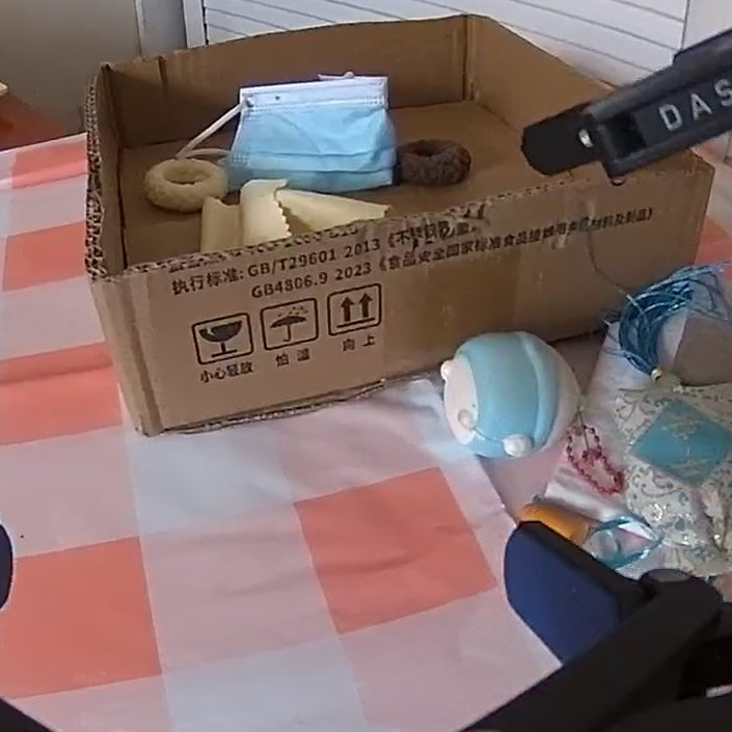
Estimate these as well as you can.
Suppose someone mistakenly exchanged the positions of the blue face mask and the light blue soft toy. Would the blue face mask end up on the left or right of the light blue soft toy from this camera's view?
[1] left [2] right
2
If the light blue soft toy were knocked straight sideways toward the farther of the photo's left and right edges, which edge would it head for, left or right?
[1] right [2] left
2
With +z pointing forward from the camera, does the blue face mask have the lesser z coordinate compared with the light blue soft toy?
[1] yes [2] no
2
Suppose the light blue soft toy and the blue face mask were aligned directly in front of the lens, one behind the other. Which would be hidden, the light blue soft toy or the blue face mask?
[1] the light blue soft toy [2] the blue face mask
2
